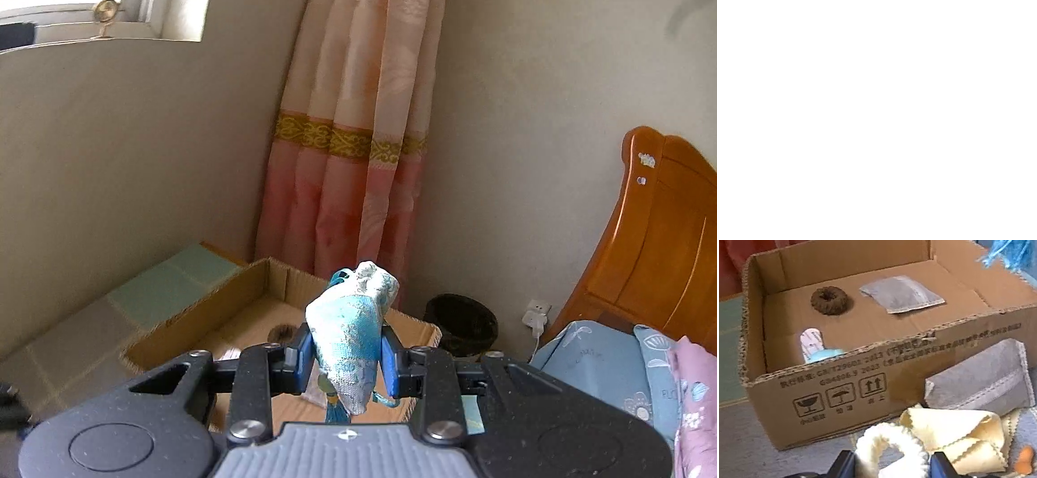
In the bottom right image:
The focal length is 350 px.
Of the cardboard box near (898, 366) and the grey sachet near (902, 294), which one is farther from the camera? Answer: Out of the grey sachet near (902, 294) and the cardboard box near (898, 366), the one further from the camera is the grey sachet.
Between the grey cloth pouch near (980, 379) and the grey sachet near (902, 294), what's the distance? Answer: Going straight from the grey cloth pouch near (980, 379) to the grey sachet near (902, 294) covers 15.0 cm.
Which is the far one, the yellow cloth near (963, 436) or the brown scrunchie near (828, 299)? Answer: Ranking the yellow cloth near (963, 436) and the brown scrunchie near (828, 299) by depth, the farther comes out as the brown scrunchie.
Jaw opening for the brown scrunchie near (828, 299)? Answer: The breadth of the brown scrunchie near (828, 299) is about 4.8 cm.
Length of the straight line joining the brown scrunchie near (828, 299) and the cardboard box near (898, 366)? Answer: A string stretched from the brown scrunchie near (828, 299) to the cardboard box near (898, 366) would measure 18.6 cm.
